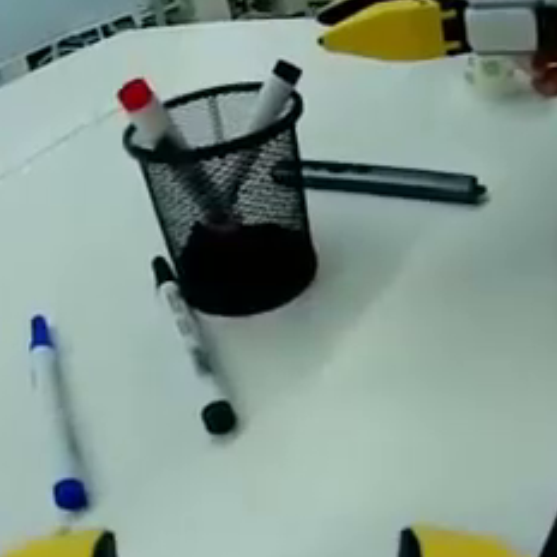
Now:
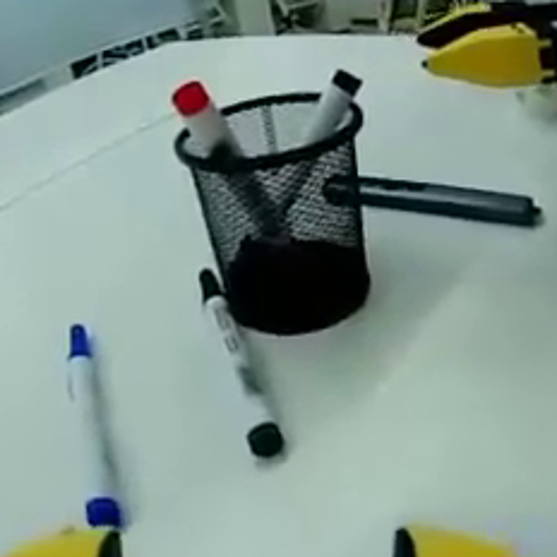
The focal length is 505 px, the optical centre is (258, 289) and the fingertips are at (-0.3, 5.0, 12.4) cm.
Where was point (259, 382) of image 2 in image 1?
[211, 362]
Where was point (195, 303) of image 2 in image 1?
[149, 289]
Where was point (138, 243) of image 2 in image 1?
[92, 233]
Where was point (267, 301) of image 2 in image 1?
[217, 284]
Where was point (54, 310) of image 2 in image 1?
[13, 303]
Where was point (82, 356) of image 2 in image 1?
[44, 346]
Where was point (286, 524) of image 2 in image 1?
[251, 504]
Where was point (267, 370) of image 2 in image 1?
[219, 351]
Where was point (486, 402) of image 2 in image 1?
[432, 375]
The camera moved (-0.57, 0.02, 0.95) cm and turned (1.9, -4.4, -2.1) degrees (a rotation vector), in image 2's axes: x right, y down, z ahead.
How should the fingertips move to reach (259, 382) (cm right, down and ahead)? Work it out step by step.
Match in image 1: (211, 362)
Lens distortion: too large to triangulate
Depth ≈ 23.3 cm
Right of the camera = (x - centre x) * depth / focal length = (259 - 258) * 23.3 / 505 = 0.0 cm
Down from the camera = (y - centre y) * depth / focal length = (382 - 289) * 23.3 / 505 = 4.3 cm
Offset = (right, down, depth) - fingertips = (0.0, 4.3, 23.3) - (-0.3, 5.0, 12.4) = (0.3, -0.7, 10.9) cm
Between the fingers? no
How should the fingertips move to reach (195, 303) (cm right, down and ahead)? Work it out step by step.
Match in image 1: (149, 289)
Lens distortion: small
Corrected for the turn = (149, 289) rotated by (-1.9, 4.4, 2.1) degrees = (189, 302)
Shift in x = 189 - 195 = -6 px, too small to triangulate
Depth ≈ 29.1 cm
Right of the camera = (x - centre x) * depth / focal length = (195 - 258) * 29.1 / 505 = -3.6 cm
Down from the camera = (y - centre y) * depth / focal length = (303 - 289) * 29.1 / 505 = 0.8 cm
Offset = (right, down, depth) - fingertips = (-3.6, 0.8, 29.1) - (-0.3, 5.0, 12.4) = (-3.3, -4.2, 16.7) cm
Between the fingers? no
